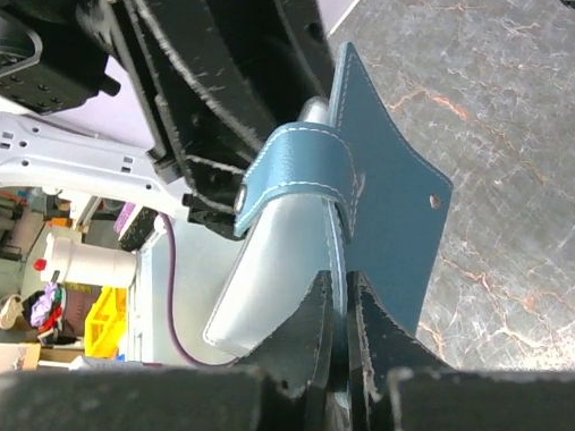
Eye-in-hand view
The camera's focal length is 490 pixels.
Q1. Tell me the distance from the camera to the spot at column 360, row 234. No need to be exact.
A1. About 16 centimetres

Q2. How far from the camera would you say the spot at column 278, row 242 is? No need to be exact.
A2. About 14 centimetres

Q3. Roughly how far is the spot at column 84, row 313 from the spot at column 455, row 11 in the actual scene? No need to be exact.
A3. About 365 centimetres

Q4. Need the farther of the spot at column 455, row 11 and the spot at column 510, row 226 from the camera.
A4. The spot at column 455, row 11

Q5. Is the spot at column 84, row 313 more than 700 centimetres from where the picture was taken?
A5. No

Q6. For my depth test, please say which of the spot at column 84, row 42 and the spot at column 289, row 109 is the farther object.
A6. The spot at column 84, row 42

